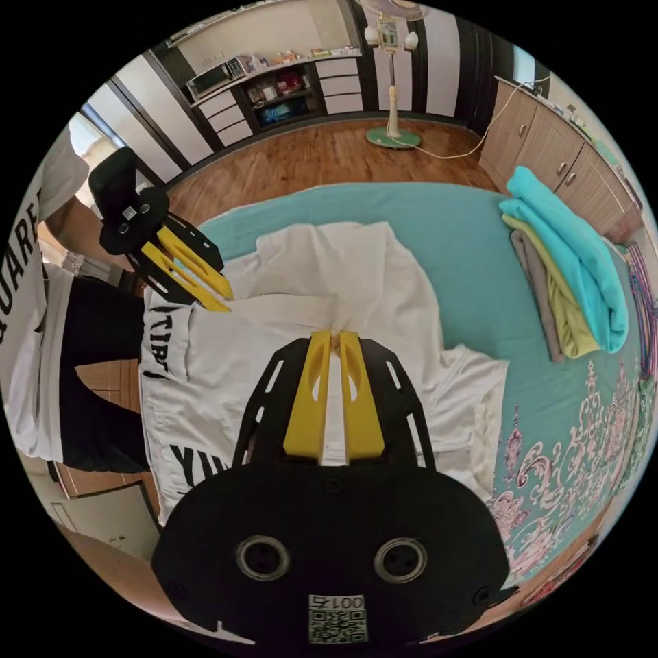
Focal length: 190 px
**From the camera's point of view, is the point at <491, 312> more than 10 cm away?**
yes

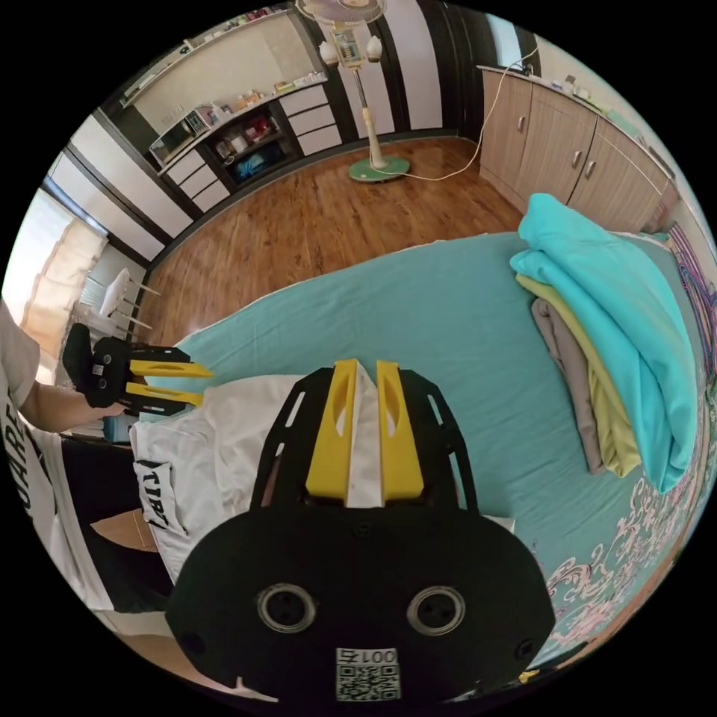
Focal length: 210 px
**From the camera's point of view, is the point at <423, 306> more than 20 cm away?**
yes

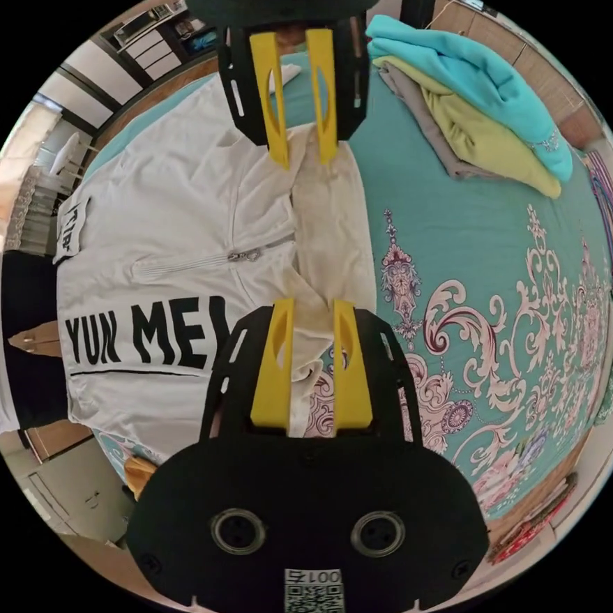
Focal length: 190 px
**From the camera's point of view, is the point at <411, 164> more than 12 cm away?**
yes

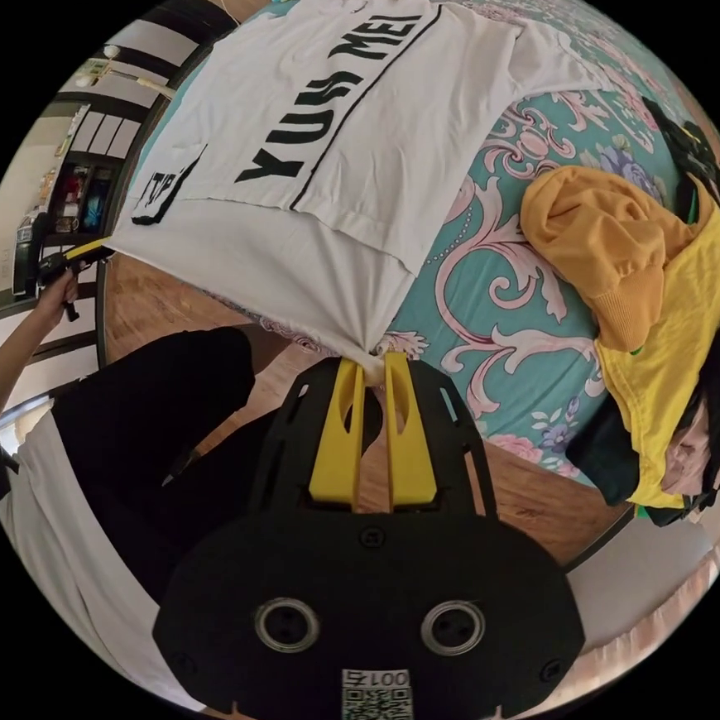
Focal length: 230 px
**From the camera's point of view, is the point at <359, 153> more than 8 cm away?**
yes

